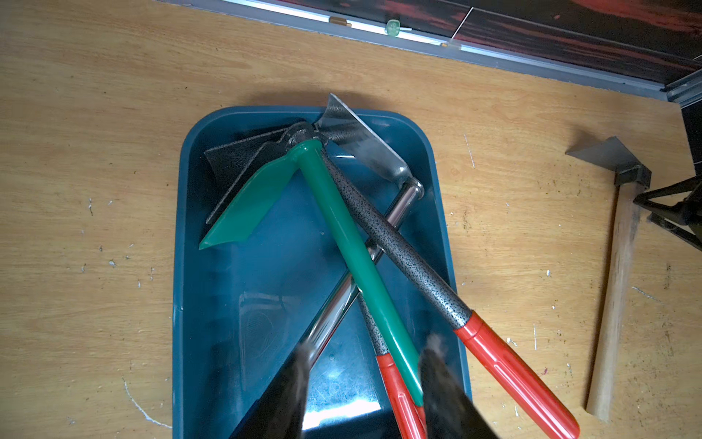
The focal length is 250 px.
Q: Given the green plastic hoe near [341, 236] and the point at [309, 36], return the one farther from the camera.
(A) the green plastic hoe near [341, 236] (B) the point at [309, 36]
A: (B)
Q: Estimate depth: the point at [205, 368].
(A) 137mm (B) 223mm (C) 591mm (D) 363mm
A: (B)
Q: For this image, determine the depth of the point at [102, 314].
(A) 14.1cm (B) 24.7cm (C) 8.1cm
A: (B)
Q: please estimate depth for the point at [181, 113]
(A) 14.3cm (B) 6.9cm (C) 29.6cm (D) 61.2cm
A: (C)
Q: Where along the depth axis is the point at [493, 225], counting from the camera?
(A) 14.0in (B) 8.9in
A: (A)
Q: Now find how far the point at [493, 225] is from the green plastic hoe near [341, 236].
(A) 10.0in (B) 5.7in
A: (A)
